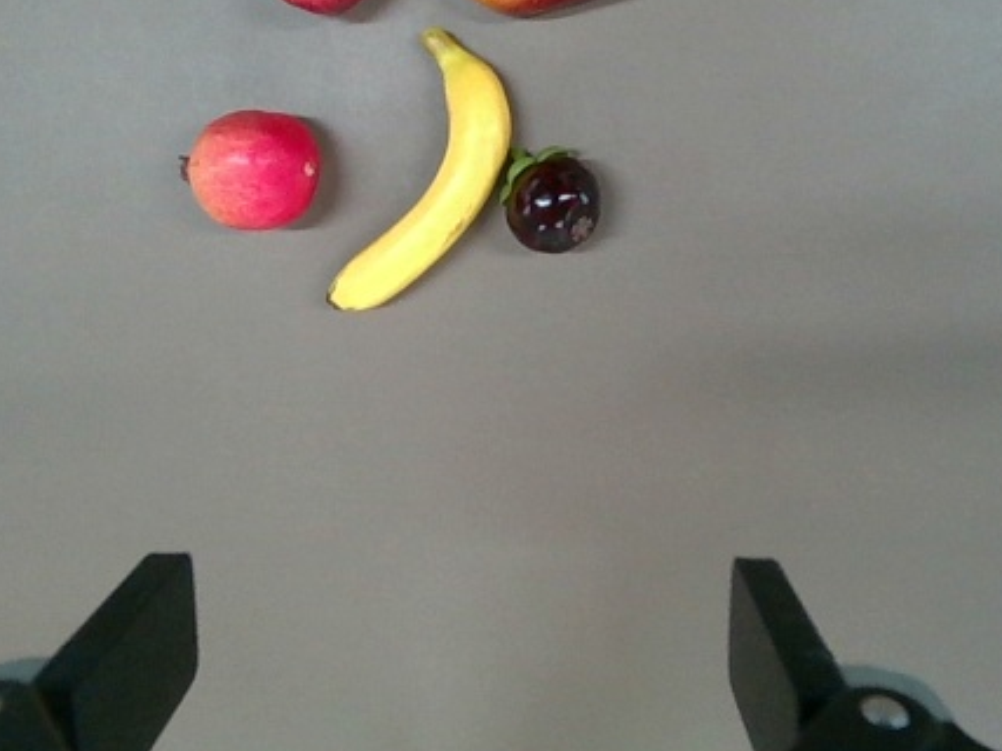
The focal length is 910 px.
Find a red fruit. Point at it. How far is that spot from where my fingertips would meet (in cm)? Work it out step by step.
Where the fingertips would meet: at (461, 605), depth ≈ 16.4 cm
Red fruit: at (254, 163), depth ≈ 54.2 cm
Ahead = object depth - fingertip depth = 54.2 - 16.4 = 37.8 cm
Right of the fingertips ≈ -14.7 cm
Down from the fingertips ≈ -12.1 cm
Total distance = √(ahead² + right² + down²) = √(37.8² + (-14.7)² + (-12.1)²) = 42.3 cm
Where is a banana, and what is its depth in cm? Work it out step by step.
Location: (461, 186)
Edge pixels: (390, 299), (478, 57)
Span in the image = √((478 - 390)² + (299 - 57)²) = 258 px
Actual span ≈ 16.4 cm
Distance = focal length · actual span / span in the image = 910 · 16.4 / 258 = 57.8 cm
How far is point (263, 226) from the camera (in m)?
0.568
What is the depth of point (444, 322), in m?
0.618
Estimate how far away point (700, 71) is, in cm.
58.0
